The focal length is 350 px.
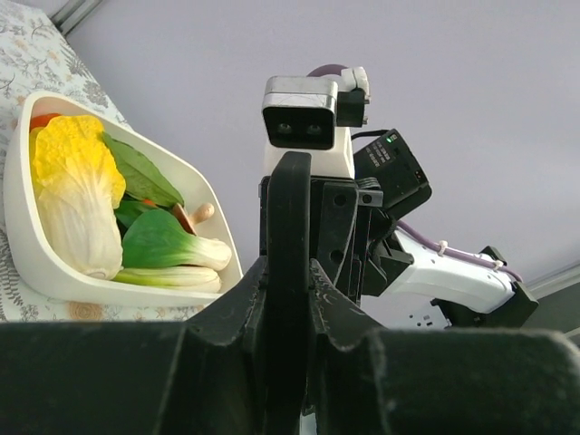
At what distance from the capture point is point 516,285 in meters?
0.44

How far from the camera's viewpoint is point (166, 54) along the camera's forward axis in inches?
28.54

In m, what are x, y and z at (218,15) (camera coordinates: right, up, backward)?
(-0.143, 0.404, -0.691)

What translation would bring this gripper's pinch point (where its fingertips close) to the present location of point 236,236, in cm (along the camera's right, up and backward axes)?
(-12.9, -2.0, -70.3)

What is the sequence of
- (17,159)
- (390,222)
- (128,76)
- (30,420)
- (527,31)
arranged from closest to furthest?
(30,420)
(390,222)
(17,159)
(527,31)
(128,76)

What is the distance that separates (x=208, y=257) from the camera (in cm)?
57.6

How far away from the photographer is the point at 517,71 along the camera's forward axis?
2.181 feet

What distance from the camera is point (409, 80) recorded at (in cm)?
69.2

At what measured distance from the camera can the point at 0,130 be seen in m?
0.44

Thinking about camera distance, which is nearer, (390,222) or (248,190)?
(390,222)

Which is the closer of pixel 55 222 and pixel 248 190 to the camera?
pixel 55 222

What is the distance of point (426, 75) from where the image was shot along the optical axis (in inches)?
26.99

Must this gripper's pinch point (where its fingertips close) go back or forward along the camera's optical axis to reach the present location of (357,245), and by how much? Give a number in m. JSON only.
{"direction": "forward", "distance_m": 0.087}

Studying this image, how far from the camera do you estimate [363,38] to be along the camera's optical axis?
677 mm

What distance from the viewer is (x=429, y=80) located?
688 mm

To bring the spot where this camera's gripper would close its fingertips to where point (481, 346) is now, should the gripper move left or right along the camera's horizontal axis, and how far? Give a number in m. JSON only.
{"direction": "right", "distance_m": 0.020}

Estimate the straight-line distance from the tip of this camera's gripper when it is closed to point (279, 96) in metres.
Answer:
0.10

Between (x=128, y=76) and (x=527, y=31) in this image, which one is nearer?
(x=527, y=31)

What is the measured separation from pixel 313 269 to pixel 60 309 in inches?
14.96

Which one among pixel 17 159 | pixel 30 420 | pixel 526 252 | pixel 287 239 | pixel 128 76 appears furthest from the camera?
pixel 526 252

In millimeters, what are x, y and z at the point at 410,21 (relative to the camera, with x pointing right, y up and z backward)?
(223, 375, -658)

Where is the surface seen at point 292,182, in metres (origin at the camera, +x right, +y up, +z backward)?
(0.000, 0.011, -0.098)

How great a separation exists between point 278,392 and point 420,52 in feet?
2.39

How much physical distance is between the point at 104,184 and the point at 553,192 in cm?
84.1

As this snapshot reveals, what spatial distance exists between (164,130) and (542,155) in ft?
2.63

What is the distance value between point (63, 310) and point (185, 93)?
0.52 metres

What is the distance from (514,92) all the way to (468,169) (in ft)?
0.54
